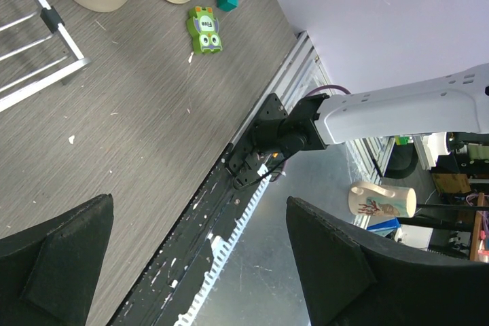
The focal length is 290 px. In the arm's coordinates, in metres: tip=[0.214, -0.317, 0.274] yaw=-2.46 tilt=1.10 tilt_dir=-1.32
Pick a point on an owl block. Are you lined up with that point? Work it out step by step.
Owl block: at (202, 24)
Going straight down, the gripper lands at: (63, 191)
Error right in the image ≈ 0.190 m
Error up in the image ≈ 0.263 m
Image right, in the arm's axes = (cos(yaw), sin(yaw)) = (cos(-2.46), sin(-2.46)) = (-0.777, -0.630)
Image up, in the arm's axes = (-sin(yaw), cos(yaw)) = (0.630, -0.777)
Move = error right × image right + error up × image up = 0.190 × (-0.777, -0.630) + 0.263 × (0.630, -0.777) = (0.018, -0.324) m
New position = tip + move = (0.214, -0.317) + (0.018, -0.324) = (0.232, -0.641) m
Distance to move = √(0.018² + (-0.324)²) = 0.324 m
Lined up (within 0.02 m)? 0.324 ≥ 0.02, so no
